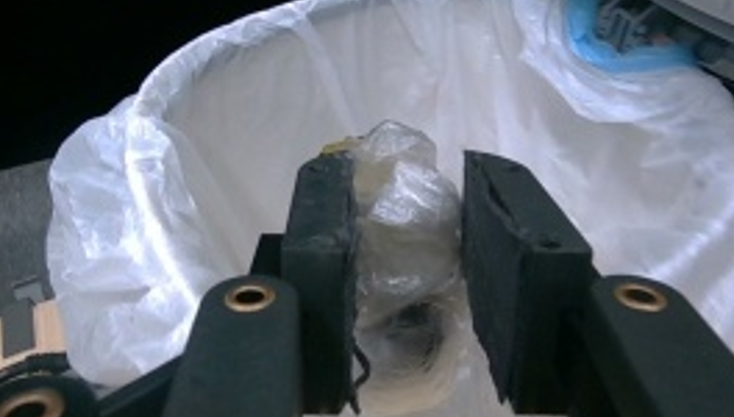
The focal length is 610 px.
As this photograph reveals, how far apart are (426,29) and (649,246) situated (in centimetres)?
14.3

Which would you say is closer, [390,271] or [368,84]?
[390,271]

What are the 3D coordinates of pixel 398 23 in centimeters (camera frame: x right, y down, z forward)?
(1.5, -8.7, 27.9)

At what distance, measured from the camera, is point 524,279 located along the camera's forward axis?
7.7 cm

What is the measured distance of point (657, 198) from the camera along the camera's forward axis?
8.90 inches

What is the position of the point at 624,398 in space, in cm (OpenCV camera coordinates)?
(2.6, 1.9, 6.3)

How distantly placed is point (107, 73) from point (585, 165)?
95.7cm

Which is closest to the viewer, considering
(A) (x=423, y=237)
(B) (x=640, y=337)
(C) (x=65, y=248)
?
(B) (x=640, y=337)

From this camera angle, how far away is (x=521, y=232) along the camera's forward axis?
7.9 cm

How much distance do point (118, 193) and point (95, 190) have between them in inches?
0.45

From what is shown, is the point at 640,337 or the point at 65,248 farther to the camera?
the point at 65,248

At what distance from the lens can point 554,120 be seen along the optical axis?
0.860 feet

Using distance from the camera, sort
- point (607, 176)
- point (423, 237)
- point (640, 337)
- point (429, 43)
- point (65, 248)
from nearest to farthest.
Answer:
point (640, 337)
point (423, 237)
point (65, 248)
point (607, 176)
point (429, 43)

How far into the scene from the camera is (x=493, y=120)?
0.30 metres

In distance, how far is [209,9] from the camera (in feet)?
3.13

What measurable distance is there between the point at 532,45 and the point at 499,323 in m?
0.20

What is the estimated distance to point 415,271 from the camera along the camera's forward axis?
104mm

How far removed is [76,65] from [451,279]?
104.7cm

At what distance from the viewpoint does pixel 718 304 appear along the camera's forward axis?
0.20 m

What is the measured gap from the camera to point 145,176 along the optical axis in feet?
0.66

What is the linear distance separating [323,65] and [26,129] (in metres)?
1.00

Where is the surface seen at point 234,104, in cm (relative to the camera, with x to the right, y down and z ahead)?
(-5.9, -4.7, 26.7)

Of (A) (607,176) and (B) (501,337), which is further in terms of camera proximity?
(A) (607,176)
